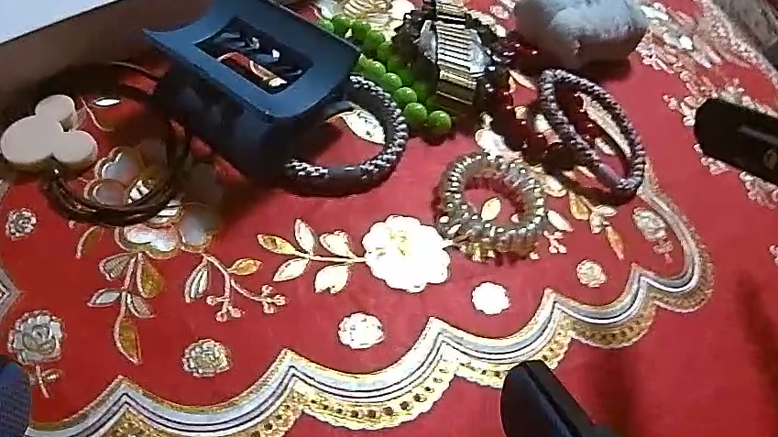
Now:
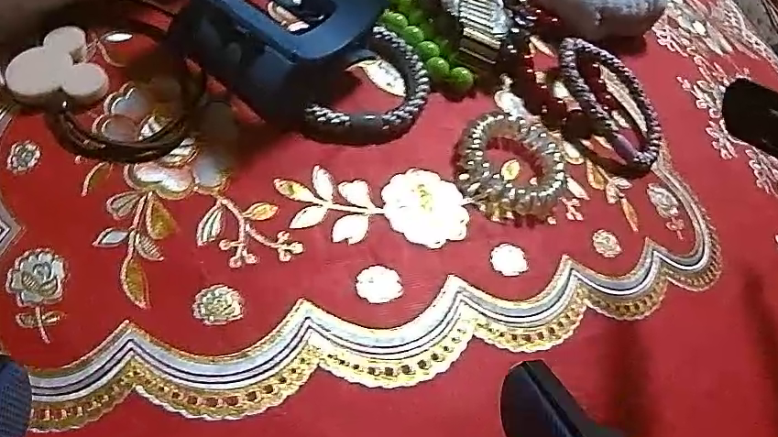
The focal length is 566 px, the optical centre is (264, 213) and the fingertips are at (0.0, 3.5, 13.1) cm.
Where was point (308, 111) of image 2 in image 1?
[288, 167]
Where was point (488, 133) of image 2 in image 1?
[467, 174]
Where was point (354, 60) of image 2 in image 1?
[332, 112]
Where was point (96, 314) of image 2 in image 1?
[92, 370]
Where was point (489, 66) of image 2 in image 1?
[467, 107]
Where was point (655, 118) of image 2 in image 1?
[639, 142]
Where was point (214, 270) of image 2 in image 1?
[202, 325]
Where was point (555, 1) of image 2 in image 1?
[535, 32]
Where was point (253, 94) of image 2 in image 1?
[235, 153]
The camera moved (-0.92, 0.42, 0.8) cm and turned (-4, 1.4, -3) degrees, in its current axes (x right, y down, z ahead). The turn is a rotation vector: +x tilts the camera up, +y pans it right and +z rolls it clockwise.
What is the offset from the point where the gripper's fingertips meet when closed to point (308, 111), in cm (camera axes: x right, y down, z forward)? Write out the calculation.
In image 1: (288, 167)
Lens distortion: small
With the camera's turn undone = (288, 167) rotated by (4, -1.4, 3) degrees = (278, 128)
Shift in x = 278 - 308 = -30 px
Pixels from centre = 278 - 264 = 14 px
Depth = (focal length × move right - pixels from centre × move ahead) / shift = (566 × (-0.92) - 14 × 0.8) / (-30) = (-520.72 - 11.2) / (-30) = -531.92 / (-30) = 17.7 cm
Right of the camera = (x - centre x) × depth / focal length = (308 - 264) × 17.7 / 566 = 1.4 cm
Down from the camera = (y - centre y) × depth / focal length = (111 - 213) × 17.7 / 566 = -3.2 cm
Offset = (right, down, depth) - fingertips = (1.4, -3.2, 17.7) - (0.0, 3.5, 13.1) = (1.4, -6.7, 4.6) cm
Between the fingers? no
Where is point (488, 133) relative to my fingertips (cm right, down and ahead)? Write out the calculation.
In image 1: (467, 174)
Lens distortion: too large to triangulate
Depth ≈ 18.5 cm
Right of the camera ≈ 7.8 cm
Down from the camera ≈ -2.8 cm
Offset = (right, down, depth) - fingertips = (7.8, -2.8, 18.5) - (0.0, 3.5, 13.1) = (7.8, -6.3, 5.4) cm
Between the fingers? no
